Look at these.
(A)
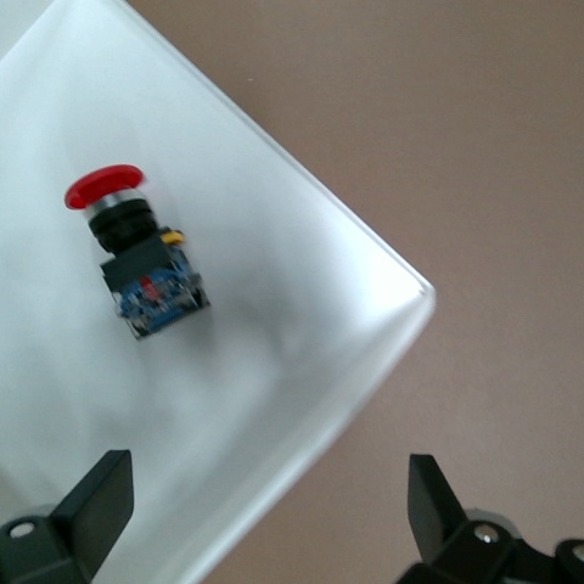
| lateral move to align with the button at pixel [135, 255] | 6.7cm to the left |
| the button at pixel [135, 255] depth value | 21.8cm |
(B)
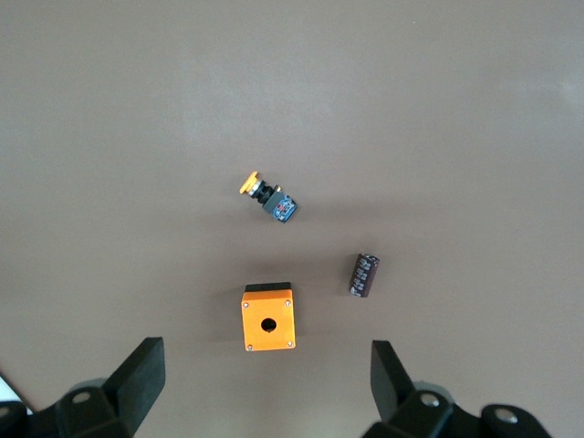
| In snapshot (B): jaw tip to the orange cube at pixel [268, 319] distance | 36.7cm |
